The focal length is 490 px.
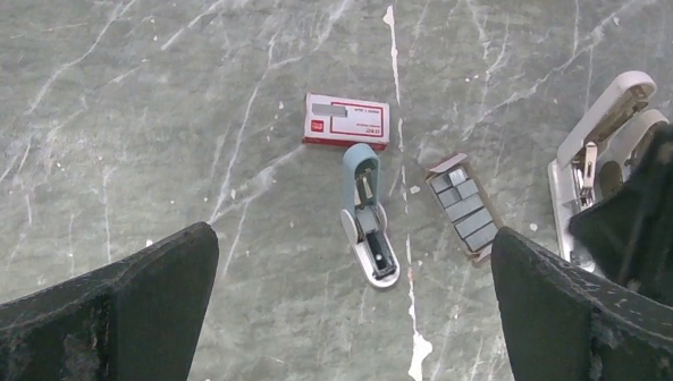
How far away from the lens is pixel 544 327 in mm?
102

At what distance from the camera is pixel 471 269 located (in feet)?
1.300

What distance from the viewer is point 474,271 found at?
396mm

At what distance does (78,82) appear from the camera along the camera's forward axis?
1.224 ft

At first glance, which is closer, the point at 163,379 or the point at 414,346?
the point at 163,379

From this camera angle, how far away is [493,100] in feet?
1.455

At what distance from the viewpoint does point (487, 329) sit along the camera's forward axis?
1.263ft

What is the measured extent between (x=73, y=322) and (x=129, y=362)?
0.022 m

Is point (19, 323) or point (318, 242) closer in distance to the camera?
point (19, 323)

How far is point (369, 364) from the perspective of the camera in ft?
1.184

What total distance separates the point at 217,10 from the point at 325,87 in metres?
0.110

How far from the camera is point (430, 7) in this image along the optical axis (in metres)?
0.457

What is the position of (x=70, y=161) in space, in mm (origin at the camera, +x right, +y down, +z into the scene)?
(-186, -21, 357)

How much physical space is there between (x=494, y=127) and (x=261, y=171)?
21.2 cm

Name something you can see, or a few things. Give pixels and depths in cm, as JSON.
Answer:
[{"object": "red-and-white box", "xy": [346, 119], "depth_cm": 39.1}, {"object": "small blue-grey stapler", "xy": [367, 229], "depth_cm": 36.9}, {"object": "beige stapler", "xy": [599, 146], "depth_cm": 39.7}]

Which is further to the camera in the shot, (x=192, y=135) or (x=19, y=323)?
(x=192, y=135)

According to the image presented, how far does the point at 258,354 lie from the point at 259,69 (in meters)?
0.221

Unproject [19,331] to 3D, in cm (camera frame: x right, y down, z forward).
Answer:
(-4.5, 2.0, 7.4)
